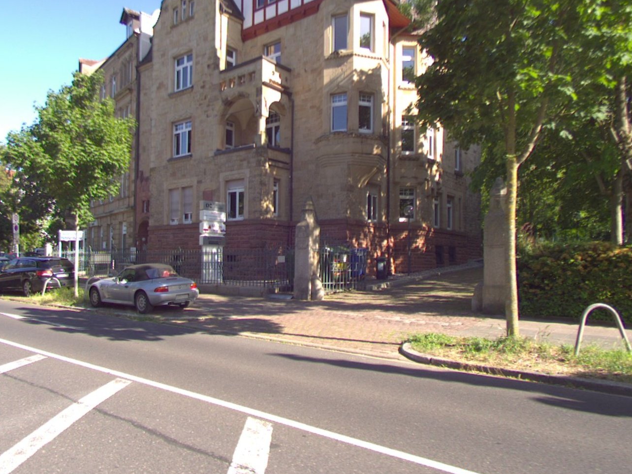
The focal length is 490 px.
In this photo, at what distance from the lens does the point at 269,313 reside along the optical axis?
14.3m

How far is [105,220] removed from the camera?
34782 millimetres

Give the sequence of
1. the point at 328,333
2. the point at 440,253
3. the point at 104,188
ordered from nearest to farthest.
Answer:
the point at 328,333
the point at 104,188
the point at 440,253

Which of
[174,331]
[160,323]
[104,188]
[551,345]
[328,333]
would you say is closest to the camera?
[551,345]

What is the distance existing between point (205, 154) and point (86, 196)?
8.84 metres

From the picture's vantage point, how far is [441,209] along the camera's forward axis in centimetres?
2818

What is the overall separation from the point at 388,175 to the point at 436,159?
3.81 meters

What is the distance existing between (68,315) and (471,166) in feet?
93.2

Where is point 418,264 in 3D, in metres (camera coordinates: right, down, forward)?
(5.10, 1.32, 25.35)

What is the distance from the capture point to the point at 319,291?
15386 mm

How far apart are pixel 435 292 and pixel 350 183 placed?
626 cm

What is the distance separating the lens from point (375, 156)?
2212 centimetres

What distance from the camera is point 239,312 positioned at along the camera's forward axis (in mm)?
14556

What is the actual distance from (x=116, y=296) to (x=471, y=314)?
9.58 m

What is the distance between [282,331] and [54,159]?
9.08 meters

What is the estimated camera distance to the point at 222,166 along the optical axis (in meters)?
23.7

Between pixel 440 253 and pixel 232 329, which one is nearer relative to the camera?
pixel 232 329

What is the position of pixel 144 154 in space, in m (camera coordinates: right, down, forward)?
(-11.10, -5.19, 30.91)

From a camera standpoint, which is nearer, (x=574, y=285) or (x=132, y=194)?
(x=574, y=285)

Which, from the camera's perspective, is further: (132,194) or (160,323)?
(132,194)

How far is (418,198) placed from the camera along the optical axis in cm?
2575

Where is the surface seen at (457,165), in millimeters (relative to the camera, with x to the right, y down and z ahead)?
(8433, -4210, 30766)

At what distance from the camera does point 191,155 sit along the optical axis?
2505 cm
